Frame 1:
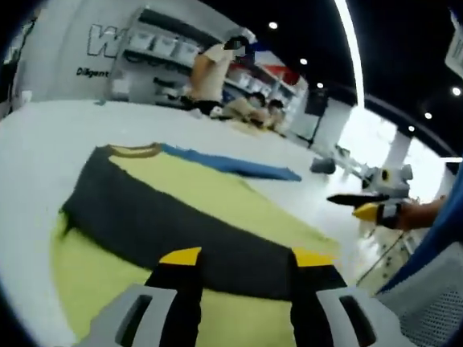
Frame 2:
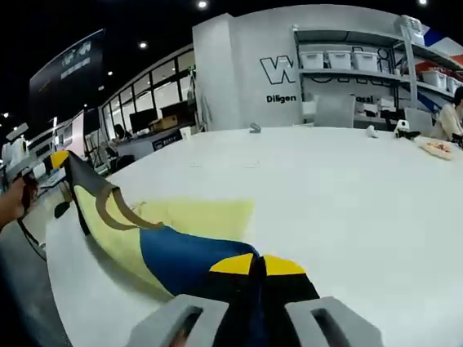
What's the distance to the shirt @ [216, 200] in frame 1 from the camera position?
Roughly 0.28 m

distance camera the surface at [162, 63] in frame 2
Roughly 3.54 m

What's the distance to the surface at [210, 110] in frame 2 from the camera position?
Roughly 2.74 m

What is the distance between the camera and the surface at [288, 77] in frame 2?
Roughly 2.22 m

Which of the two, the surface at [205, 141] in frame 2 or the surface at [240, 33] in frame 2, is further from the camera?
The surface at [240, 33] in frame 2

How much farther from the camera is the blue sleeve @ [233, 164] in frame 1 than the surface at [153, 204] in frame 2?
0.07 m

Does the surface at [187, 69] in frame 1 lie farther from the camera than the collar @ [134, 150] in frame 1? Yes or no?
Yes

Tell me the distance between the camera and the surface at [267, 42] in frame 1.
Roughly 3.36 m

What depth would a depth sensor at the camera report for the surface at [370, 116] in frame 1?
Roughly 3.77 m

